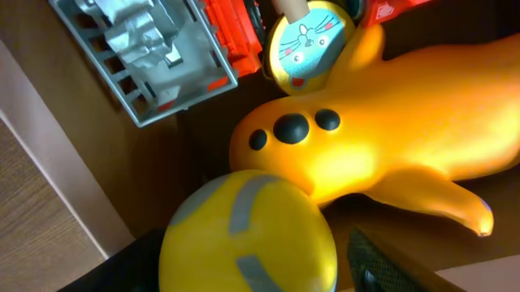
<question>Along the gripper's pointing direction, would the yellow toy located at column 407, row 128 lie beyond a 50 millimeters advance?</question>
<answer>nope</answer>
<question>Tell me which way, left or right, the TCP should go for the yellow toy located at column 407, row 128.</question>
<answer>It's right for the yellow toy located at column 407, row 128.</answer>
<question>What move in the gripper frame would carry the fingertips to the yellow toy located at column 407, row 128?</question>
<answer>It's 58 millimeters to the right, 33 millimeters up and 25 millimeters forward in the gripper's frame.</answer>
